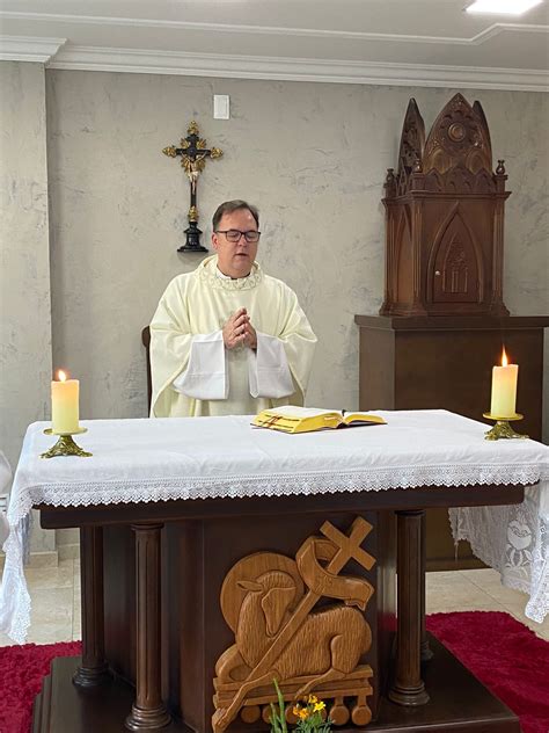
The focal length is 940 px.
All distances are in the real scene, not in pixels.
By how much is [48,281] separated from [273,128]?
149cm

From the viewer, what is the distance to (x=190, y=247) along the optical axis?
510 cm

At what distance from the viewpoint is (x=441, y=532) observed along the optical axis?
197 inches

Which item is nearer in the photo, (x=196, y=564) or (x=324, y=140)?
(x=196, y=564)

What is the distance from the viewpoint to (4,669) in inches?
139

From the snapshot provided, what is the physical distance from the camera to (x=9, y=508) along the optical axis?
2.32 metres

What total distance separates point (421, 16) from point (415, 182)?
33.2 inches

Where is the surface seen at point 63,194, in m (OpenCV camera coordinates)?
(-1.13, -0.92, 5.02)

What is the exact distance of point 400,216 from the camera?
519 centimetres

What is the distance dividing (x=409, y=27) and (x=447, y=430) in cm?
240

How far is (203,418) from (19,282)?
80.0 inches

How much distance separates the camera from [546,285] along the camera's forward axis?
5.62m

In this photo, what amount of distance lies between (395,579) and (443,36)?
288cm

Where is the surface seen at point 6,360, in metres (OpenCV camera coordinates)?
(-1.40, -0.03, 4.91)

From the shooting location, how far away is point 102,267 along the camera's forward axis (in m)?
5.09

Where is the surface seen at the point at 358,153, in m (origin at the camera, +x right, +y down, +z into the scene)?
(0.47, -1.20, 5.30)

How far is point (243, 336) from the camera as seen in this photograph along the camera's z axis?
3.72 meters

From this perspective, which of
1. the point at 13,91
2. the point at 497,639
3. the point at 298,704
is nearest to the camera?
the point at 298,704

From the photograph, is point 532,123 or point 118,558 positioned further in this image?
point 532,123

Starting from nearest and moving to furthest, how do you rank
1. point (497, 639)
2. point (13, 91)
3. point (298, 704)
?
point (298, 704), point (497, 639), point (13, 91)

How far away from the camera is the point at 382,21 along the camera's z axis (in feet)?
14.5

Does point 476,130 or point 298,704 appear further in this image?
point 476,130

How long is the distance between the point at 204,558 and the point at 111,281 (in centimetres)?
281
